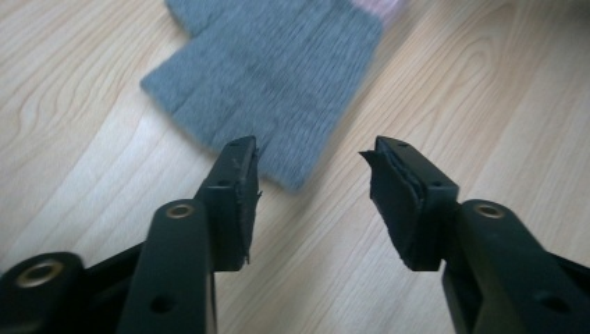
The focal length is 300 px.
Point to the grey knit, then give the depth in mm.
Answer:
[278,63], 139 mm

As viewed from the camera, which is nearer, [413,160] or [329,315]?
[413,160]

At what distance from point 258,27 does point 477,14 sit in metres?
0.150

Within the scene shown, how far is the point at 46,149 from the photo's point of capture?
14.2cm

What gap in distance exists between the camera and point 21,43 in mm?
156

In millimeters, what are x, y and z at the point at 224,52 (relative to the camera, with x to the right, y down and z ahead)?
(-33, -54, 142)

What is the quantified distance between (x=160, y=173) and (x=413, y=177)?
11.5cm

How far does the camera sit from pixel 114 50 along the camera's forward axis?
0.160 meters

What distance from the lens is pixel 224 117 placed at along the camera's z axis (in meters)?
0.133

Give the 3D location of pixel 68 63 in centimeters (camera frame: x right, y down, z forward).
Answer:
(-11.8, -5.4, 15.6)

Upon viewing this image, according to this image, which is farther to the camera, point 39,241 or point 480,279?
point 39,241

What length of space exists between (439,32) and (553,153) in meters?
0.097

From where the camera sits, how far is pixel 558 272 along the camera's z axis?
0.056 m

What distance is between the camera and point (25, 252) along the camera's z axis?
128mm

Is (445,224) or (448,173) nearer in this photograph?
(445,224)

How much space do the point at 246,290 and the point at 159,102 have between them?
9.6 cm

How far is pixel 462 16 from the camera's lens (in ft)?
0.636

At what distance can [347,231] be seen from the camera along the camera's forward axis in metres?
0.146
